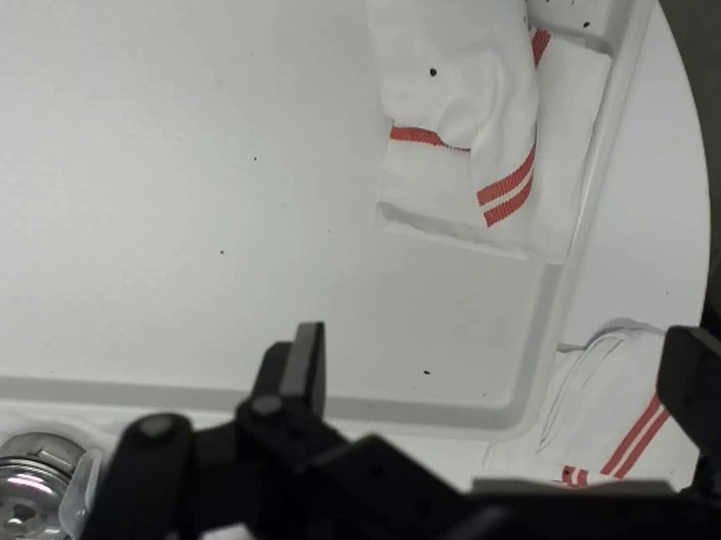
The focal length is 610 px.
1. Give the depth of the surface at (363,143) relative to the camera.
Roughly 43.1 cm
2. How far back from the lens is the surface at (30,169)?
Roughly 43.2 cm
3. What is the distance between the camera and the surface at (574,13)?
Roughly 38.1 cm
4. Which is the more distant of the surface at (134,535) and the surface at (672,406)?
The surface at (672,406)
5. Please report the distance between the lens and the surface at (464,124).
Roughly 38.2 cm
